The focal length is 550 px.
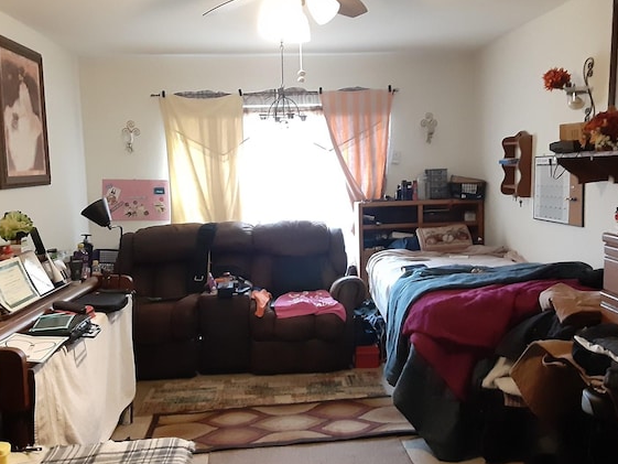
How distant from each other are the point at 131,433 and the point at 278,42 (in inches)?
114

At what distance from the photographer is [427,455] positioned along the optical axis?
8.78 ft

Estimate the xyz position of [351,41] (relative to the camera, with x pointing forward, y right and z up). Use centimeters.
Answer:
(410, 32, 142)

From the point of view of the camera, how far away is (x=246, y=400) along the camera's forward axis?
3.38 meters

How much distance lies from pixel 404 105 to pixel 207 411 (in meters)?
2.95

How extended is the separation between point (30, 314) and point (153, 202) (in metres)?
2.42

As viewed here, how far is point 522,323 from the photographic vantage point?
2489 mm

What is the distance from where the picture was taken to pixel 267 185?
4.69 metres

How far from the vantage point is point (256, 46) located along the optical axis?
4.24 m

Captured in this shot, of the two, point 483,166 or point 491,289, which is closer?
point 491,289

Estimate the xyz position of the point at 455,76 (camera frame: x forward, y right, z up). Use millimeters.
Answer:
(4712, 1263, 1338)

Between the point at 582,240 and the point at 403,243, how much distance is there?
1.49m

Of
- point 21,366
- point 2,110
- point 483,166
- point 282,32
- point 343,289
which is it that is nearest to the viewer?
point 21,366

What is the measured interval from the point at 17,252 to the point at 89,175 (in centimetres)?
217

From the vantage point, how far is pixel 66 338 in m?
2.12

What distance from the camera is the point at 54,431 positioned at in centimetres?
196

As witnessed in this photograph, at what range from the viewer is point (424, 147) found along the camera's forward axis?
15.6 feet

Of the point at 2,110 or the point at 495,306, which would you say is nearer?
the point at 495,306

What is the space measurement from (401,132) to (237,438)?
2.90m

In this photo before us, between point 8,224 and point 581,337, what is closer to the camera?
point 581,337

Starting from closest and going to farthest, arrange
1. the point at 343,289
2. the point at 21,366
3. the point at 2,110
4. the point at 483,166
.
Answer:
the point at 21,366
the point at 2,110
the point at 343,289
the point at 483,166

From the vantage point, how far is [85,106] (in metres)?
4.54

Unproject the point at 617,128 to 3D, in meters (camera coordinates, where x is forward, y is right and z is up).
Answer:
(2.45, 1.39, 0.47)
